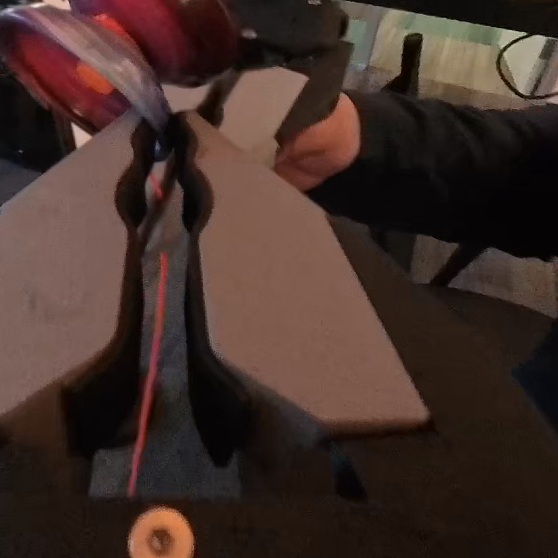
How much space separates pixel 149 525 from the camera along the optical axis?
0.057m

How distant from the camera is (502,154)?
390mm

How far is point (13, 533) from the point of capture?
0.172 feet

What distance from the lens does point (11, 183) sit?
198.8 centimetres

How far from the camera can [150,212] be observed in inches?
6.65

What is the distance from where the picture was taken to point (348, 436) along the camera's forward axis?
71 millimetres
